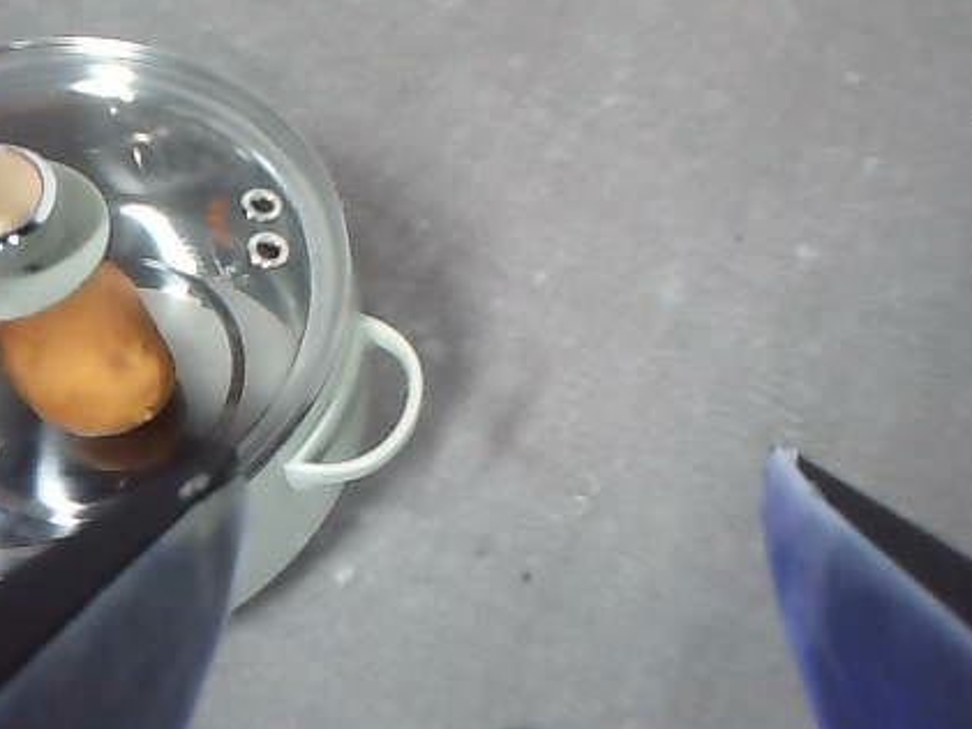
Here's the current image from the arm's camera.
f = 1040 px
> Sweeping sideways from the photo's centre, which direction gets you to the orange-brown potato before you hit the edge, left or right?
Left
> If a conveyor moved the orange-brown potato sideways until it reached the gripper, would it carry the orange-brown potato left or right in the camera image?
Right
> For someone facing the lens head-on, which arm, left or right, could reach the knob without crossing their body?
Right
> On which side of the knob, right or left as the camera sees it, should a brace go so it doesn't tip when the gripper pulls it sideways?
Right
> If you crop this photo from the top edge downward, is the orange-brown potato the last of the two to be cut away, compared with the knob?
Yes
